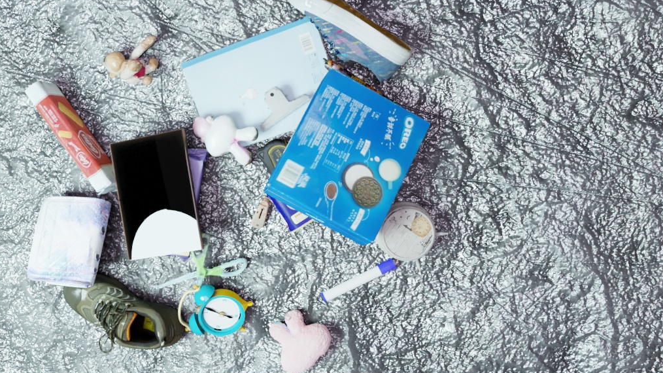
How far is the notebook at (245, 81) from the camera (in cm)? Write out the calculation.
Opposite edges: (194, 104), (328, 56)
Actual size ≈ 25.3 cm
Apparent size = √((328 - 194)² + (104 - 56)²) = 142 px
Focal length ≈ 600 px
Distance from the camera = focal length × actual size / apparent size = 600 × 25.3 / 142 = 106.9 cm
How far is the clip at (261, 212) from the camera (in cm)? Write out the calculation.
Opposite edges: (267, 197), (255, 228)
Actual size ≈ 6.1 cm
Apparent size = √((267 - 255)² + (228 - 197)²) = 33 px
Distance from the camera = focal length × actual size / apparent size = 600 × 6.1 / 33 = 110.9 cm
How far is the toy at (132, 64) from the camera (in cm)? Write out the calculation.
Opposite edges: (104, 60), (158, 60)
Actual size ≈ 9.6 cm
Apparent size = 158 - 104 = 54 px
Distance from the camera = focal length × actual size / apparent size = 600 × 9.6 / 54 = 106.7 cm
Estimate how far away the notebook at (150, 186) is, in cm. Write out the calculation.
Opposite edges: (149, 135), (168, 255)
Actual size ≈ 21.1 cm
Apparent size = √((168 - 149)² + (255 - 135)²) = 121 px
Distance from the camera = focal length × actual size / apparent size = 600 × 21.1 / 121 = 104.6 cm
